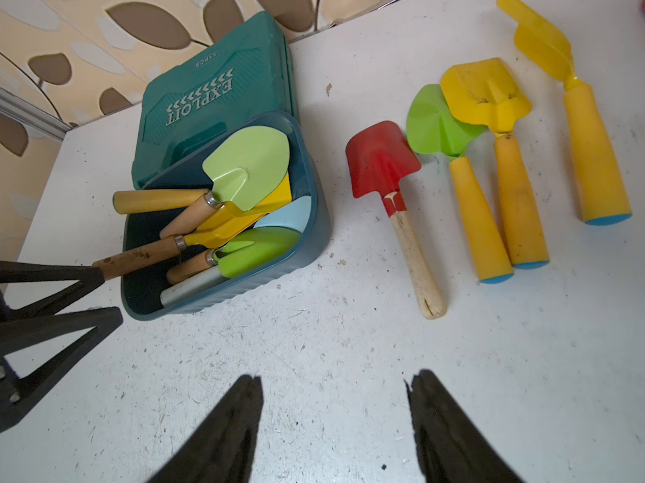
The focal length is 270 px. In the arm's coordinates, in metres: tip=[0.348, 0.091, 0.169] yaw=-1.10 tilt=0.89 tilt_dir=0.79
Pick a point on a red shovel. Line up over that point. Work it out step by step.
Red shovel: at (381, 156)
Where the gripper would land: (398, 365)
Offset right in the picture ~ 0.002 m
Offset up in the picture ~ 0.180 m
Picture right, in the arm's axes = (cos(yaw), sin(yaw)) = (cos(-1.10), sin(-1.10)) = (0.454, -0.891)
Picture up, in the arm's axes = (-sin(yaw), cos(yaw)) = (0.891, 0.454)
Move = offset right * picture right + offset up * picture up = 0.002 * (0.454, -0.891) + 0.180 * (0.891, 0.454) = (0.161, 0.080) m
New position = tip + move = (0.348, 0.091) + (0.161, 0.080) = (0.509, 0.171) m
Distance to move = sqrt(0.161**2 + 0.080**2) = 0.180 m
Lined up before moving (within 0.02 m)? 0.180 >= 0.02, so no
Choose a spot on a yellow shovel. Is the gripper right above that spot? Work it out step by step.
Yellow shovel: at (485, 99)
Where the gripper would land: (398, 365)
Offset right in the picture ~ 0.099 m
Offset up in the picture ~ 0.209 m
Picture right, in the arm's axes = (cos(yaw), sin(yaw)) = (cos(-1.10), sin(-1.10)) = (0.454, -0.891)
Picture up, in the arm's axes = (-sin(yaw), cos(yaw)) = (0.891, 0.454)
Move = offset right * picture right + offset up * picture up = 0.099 * (0.454, -0.891) + 0.209 * (0.891, 0.454) = (0.231, 0.007) m
New position = tip + move = (0.348, 0.091) + (0.231, 0.007) = (0.579, 0.098) m
Distance to move = sqrt(0.231**2 + 0.007**2) = 0.231 m
Lined up (within 0.02 m)? 0.231 >= 0.02, so no
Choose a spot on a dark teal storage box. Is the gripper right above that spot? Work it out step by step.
Dark teal storage box: at (144, 284)
Where the gripper would land: (398, 365)
Offset right in the picture ~ -0.275 m
Offset up in the picture ~ 0.074 m
Picture right, in the arm's axes = (cos(yaw), sin(yaw)) = (cos(-1.10), sin(-1.10)) = (0.454, -0.891)
Picture up, in the arm's axes = (-sin(yaw), cos(yaw)) = (0.891, 0.454)
Move = offset right * picture right + offset up * picture up = -0.275 * (0.454, -0.891) + 0.074 * (0.891, 0.454) = (-0.059, 0.279) m
New position = tip + move = (0.348, 0.091) + (-0.059, 0.279) = (0.289, 0.370) m
Distance to move = sqrt((-0.059)**2 + 0.279**2) = 0.285 m
Lined up (within 0.02 m)? 0.285 >= 0.02, so no
